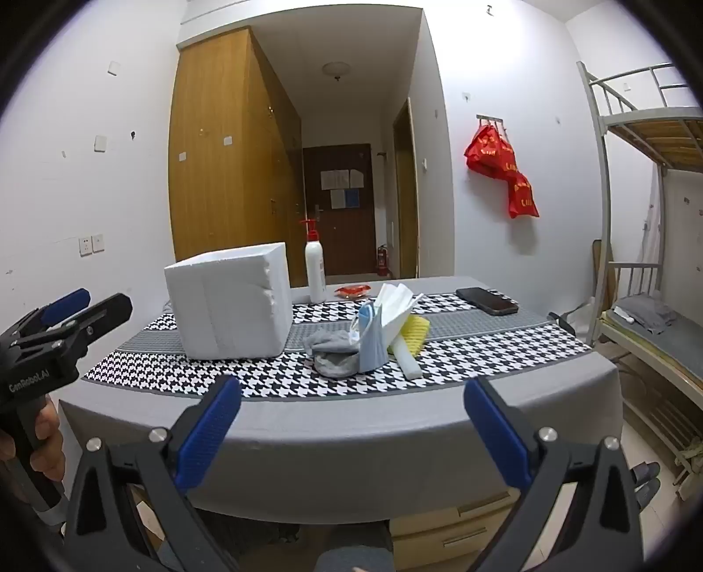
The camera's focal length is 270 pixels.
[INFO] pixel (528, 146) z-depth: 129.7 centimetres
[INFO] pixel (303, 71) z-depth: 202.0 centimetres
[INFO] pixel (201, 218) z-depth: 152.5 centimetres
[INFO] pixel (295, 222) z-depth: 319.6 centimetres
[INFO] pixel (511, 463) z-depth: 6.2 centimetres
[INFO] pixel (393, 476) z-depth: 25.4 centimetres
